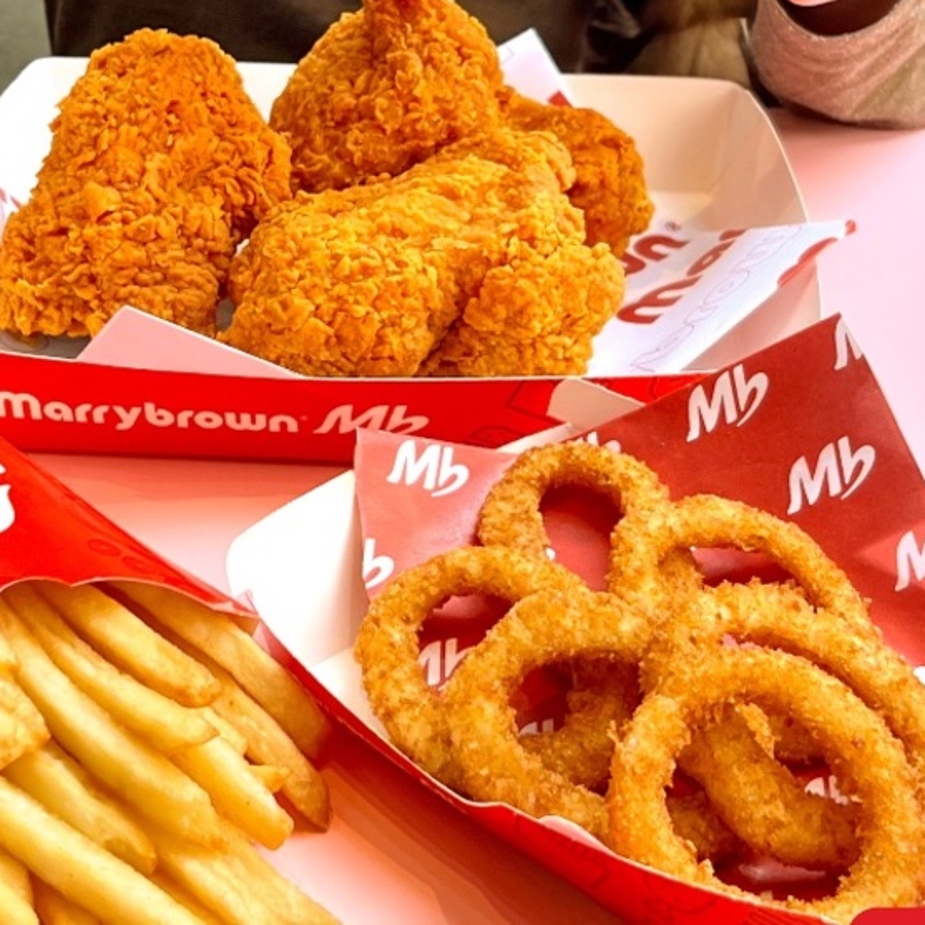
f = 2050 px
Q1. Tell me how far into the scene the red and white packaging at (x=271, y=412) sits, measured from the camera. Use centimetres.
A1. around 51.9cm

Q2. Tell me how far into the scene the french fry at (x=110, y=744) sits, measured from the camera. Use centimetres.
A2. around 40.3cm

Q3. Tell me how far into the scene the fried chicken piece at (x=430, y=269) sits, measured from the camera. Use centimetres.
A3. around 51.5cm

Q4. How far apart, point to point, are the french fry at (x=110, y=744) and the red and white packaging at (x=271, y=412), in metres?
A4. around 0.137m

